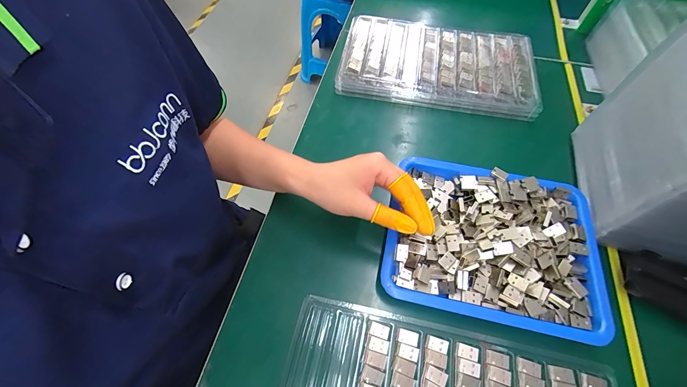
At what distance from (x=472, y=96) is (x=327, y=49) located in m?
1.637

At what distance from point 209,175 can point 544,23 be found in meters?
0.649

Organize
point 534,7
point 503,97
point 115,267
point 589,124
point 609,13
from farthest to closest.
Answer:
1. point 534,7
2. point 609,13
3. point 503,97
4. point 589,124
5. point 115,267

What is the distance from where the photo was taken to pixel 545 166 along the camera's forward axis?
417 mm

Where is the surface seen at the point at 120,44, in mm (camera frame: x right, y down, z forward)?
(-142, -95, 186)

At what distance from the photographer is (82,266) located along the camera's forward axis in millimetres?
162

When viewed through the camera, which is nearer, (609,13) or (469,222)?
(469,222)

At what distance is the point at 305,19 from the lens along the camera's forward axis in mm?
1371

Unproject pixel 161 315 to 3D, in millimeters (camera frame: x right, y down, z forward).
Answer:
(-133, 89, 213)

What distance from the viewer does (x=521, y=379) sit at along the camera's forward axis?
10.40 inches

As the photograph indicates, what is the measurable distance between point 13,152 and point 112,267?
0.083 meters

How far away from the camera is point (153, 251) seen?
20.0 cm

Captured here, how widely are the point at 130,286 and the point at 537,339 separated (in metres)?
0.350

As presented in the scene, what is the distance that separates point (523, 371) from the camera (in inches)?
10.49

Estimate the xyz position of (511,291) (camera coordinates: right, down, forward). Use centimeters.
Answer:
(16.5, 9.6, 28.6)

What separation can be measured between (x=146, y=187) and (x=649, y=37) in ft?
2.303

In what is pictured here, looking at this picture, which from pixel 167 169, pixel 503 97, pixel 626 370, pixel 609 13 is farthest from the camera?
pixel 609 13

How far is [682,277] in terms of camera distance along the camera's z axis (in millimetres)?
301

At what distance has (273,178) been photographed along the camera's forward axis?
0.998 ft

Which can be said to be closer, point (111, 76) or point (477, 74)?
point (111, 76)

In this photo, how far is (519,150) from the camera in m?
0.425

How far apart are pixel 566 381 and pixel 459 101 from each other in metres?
0.344

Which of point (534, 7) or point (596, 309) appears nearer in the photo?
point (596, 309)
